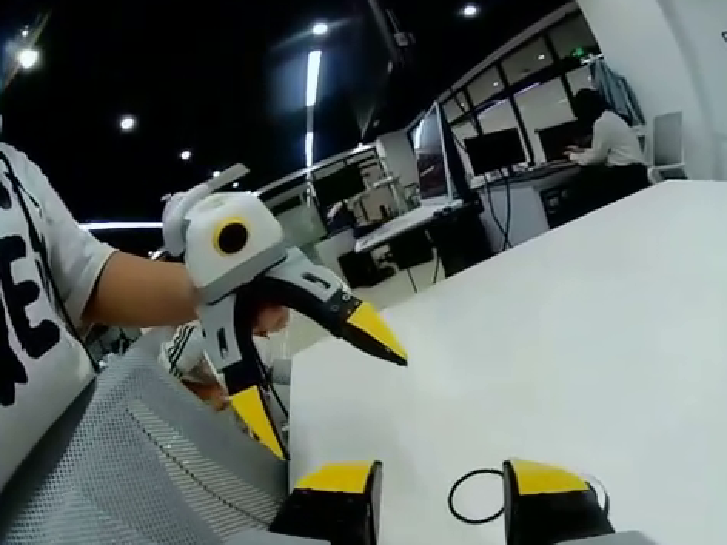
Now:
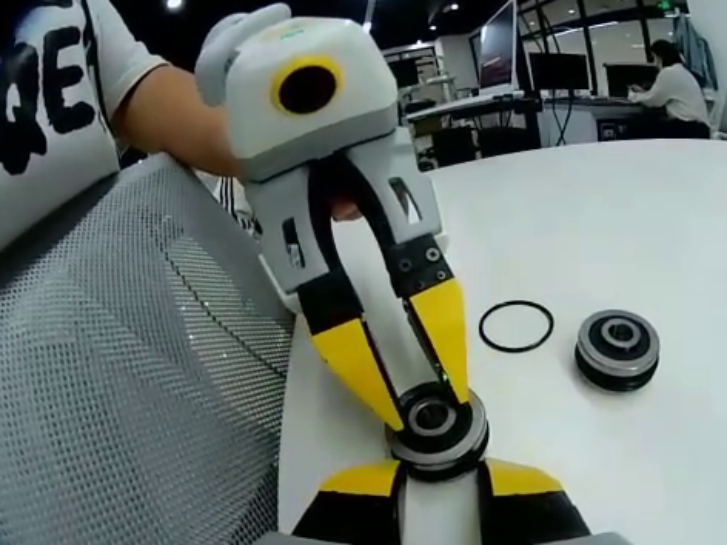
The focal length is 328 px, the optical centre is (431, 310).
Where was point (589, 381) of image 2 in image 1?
hidden
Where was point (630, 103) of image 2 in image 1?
[569, 166]
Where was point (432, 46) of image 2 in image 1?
[373, 148]
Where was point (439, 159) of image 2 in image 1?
[398, 261]
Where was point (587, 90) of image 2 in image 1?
[525, 162]
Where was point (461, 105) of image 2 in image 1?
[405, 228]
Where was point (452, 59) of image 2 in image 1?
[393, 156]
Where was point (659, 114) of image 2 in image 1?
[599, 166]
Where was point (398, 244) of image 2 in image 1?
moved
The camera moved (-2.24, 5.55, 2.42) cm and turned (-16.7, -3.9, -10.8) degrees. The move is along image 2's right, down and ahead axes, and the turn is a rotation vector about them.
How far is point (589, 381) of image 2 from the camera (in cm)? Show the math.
Match in image 1: hidden, so can't triangulate
Depth by eye ≈ 14.2 cm
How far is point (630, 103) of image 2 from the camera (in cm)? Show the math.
Match in image 1: (569, 166)
Lens distortion: too large to triangulate
Depth by eye ≈ 142.2 cm
